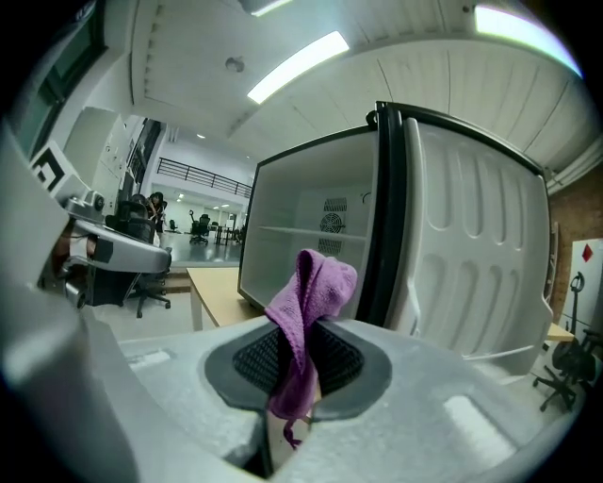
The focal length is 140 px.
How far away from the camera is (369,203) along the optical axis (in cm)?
40.6

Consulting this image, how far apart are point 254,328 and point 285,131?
9.726 ft

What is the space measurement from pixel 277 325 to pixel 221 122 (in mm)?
3143

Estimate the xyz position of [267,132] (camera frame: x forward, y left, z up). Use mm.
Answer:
(2228, 658, 2065)

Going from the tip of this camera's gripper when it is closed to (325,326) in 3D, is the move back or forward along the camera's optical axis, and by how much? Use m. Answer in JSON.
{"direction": "back", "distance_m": 0.028}

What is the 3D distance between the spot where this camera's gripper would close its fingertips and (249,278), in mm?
397

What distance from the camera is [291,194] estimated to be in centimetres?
55.4

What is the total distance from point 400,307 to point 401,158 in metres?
0.181

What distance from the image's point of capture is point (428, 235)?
14.0cm

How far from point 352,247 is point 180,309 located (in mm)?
1936

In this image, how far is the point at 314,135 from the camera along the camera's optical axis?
7.228 feet

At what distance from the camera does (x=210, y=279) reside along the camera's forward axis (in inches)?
22.26

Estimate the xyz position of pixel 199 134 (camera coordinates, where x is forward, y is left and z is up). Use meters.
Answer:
(2.013, 2.014, 2.126)

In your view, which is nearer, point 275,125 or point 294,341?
point 294,341

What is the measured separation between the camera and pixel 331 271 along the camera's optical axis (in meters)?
0.097

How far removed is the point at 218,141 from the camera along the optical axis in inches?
85.49

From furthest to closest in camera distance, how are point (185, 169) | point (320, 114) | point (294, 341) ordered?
point (185, 169) → point (320, 114) → point (294, 341)

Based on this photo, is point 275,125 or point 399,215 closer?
point 399,215

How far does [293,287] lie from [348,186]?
0.445 metres

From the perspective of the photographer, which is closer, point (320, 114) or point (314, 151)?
point (314, 151)

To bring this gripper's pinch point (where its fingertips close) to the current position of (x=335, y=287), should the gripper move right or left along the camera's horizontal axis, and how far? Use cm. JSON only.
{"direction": "right", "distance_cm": 3.0}

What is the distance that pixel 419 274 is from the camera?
141 millimetres

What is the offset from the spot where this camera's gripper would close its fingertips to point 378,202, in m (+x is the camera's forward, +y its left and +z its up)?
(0.057, -0.103, 0.105)

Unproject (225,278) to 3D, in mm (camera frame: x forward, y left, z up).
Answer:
(624, 367, -170)

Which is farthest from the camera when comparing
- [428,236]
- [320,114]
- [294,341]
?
[320,114]

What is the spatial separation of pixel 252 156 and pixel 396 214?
3.588m

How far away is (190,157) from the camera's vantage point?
2.940m
